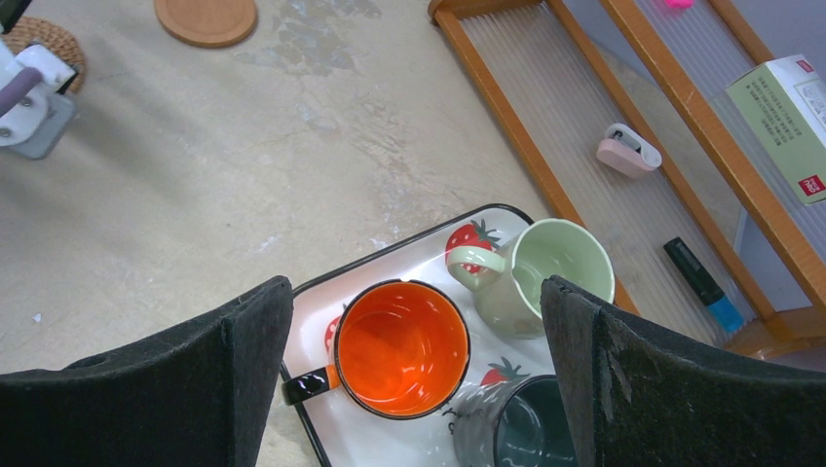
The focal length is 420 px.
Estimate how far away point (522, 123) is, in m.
0.470
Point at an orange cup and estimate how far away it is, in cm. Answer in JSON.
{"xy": [399, 350], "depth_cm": 34.3}
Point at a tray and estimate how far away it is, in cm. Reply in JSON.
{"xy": [359, 440], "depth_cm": 32.0}
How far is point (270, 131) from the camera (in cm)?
38.8
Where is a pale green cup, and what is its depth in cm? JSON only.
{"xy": [554, 248], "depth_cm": 35.6}
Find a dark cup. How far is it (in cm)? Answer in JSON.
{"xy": [511, 432], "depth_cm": 34.9}
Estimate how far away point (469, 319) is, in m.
0.379
